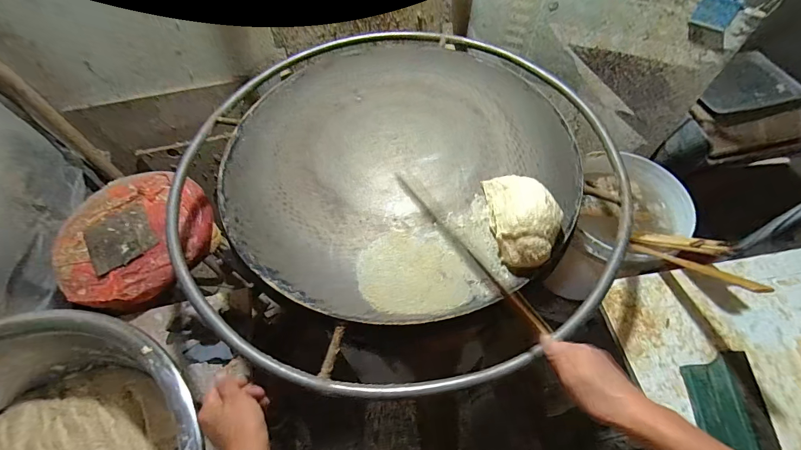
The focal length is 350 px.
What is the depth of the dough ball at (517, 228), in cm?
52.1
